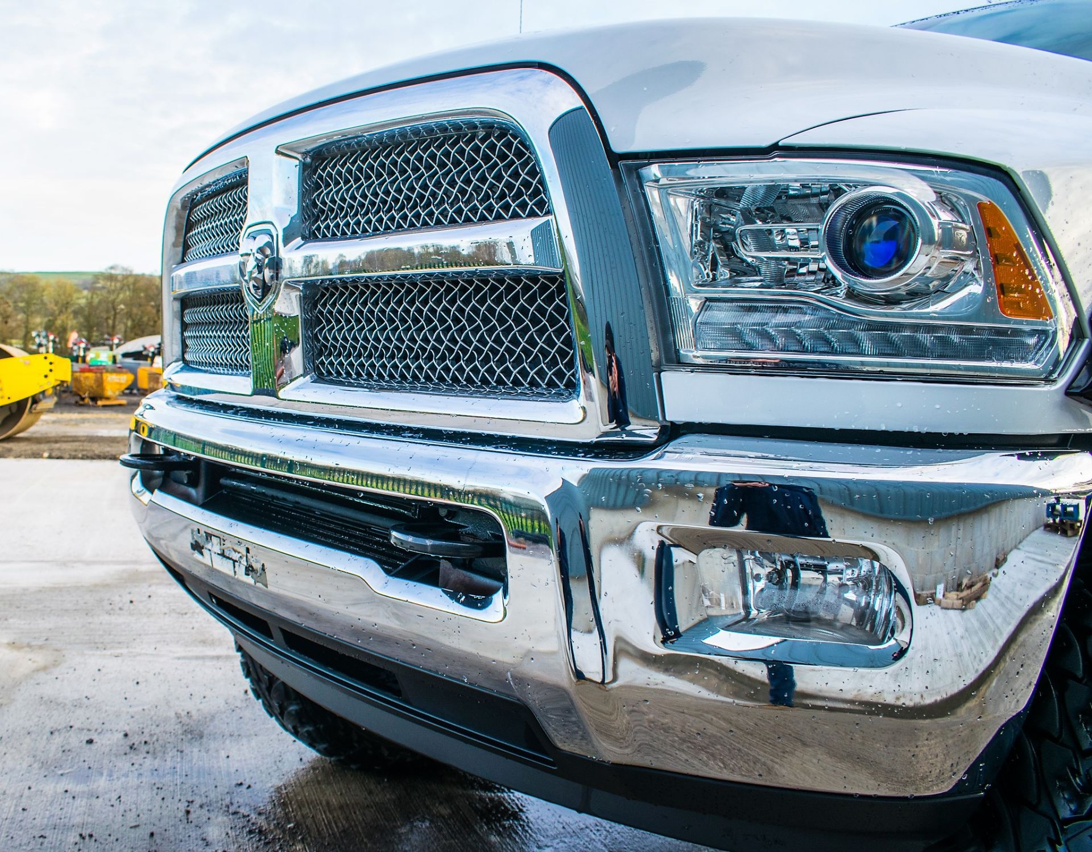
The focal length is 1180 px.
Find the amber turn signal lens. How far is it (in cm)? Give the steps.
Position in the image: (1012, 269)
Edge pixels: (985, 201), (1032, 318)
Apparent span = √((1032 − 985)² + (318 − 201)²) = 126 px
Actual span ≈ 12.5 cm
Distance = focal length × actual span ÷ apparent span = 1180 × 12.5 ÷ 126 = 117.1 cm
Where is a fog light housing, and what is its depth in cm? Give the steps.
Position in the image: (788, 606)
Edge pixels: (661, 591), (910, 620)
Apparent span = √((910 − 661)² + (620 − 591)²) = 251 px
Actual span ≈ 25.0 cm
Distance = focal length × actual span ÷ apparent span = 1180 × 25.0 ÷ 251 = 117.5 cm
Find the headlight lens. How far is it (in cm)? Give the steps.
Position in the image: (856, 270)
Edge pixels: (656, 234), (1069, 303)
Apparent span = √((1069 − 656)² + (303 − 234)²) = 419 px
Actual span ≈ 42.6 cm
Distance = focal length × actual span ÷ apparent span = 1180 × 42.6 ÷ 419 = 120.0 cm
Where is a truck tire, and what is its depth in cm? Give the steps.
Position in the image: (320, 723)
Edge pixels: (235, 649), (409, 765)
Apparent span = √((409 − 235)² + (765 − 649)²) = 209 px
Actual span ≈ 37.5 cm
Distance = focal length × actual span ÷ apparent span = 1180 × 37.5 ÷ 209 = 211.7 cm
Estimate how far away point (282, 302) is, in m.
1.701
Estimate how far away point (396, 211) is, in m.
1.569
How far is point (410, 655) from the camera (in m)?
1.394
